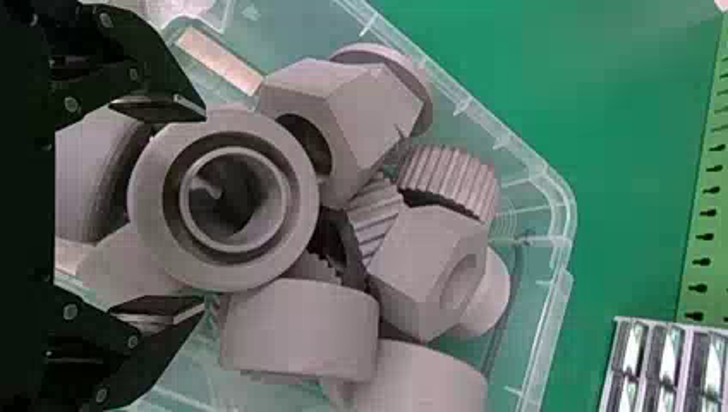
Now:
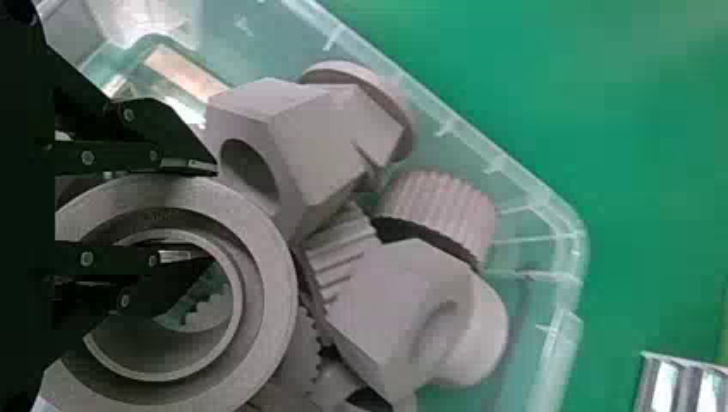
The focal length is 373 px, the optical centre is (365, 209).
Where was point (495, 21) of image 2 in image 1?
[488, 15]
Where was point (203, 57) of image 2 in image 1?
[228, 38]
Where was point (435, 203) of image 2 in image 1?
[448, 175]
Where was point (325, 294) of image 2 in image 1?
[364, 249]
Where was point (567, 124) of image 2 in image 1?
[551, 112]
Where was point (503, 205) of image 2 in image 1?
[506, 177]
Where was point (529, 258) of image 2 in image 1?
[528, 225]
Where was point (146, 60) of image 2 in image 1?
[177, 41]
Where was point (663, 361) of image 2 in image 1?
[633, 323]
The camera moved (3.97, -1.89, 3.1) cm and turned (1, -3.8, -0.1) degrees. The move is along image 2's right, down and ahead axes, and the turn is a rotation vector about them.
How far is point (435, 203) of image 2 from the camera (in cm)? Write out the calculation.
In image 1: (448, 175)
Lens distortion: small
With the camera's turn undone = (448, 175) rotated by (-1, 3.8, 0.1) degrees = (474, 181)
Shift in x = 474 - 435 = 39 px
Pixels from centre = 474 - 365 = 109 px
Depth = (focal length * move right - pixels from centre * move ahead) / shift = (373 * 3.97 - 109 * 3.1) / 39 = (1480.81 - 337.9) / 39 = 1142.91 / 39 = 29.3 cm
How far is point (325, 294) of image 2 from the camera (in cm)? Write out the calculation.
In image 1: (364, 249)
Lens distortion: small
With the camera's turn undone = (364, 249) rotated by (-1, 3.8, 0.1) degrees = (389, 256)
Shift in x = 389 - 325 = 64 px
Pixels from centre = 389 - 365 = 24 px
Depth = (focal length * move right - pixels from centre * move ahead) / shift = (373 * 3.97 - 24 * 3.1) / 64 = (1480.81 - 74.4) / 64 = 1406.41 / 64 = 22.0 cm
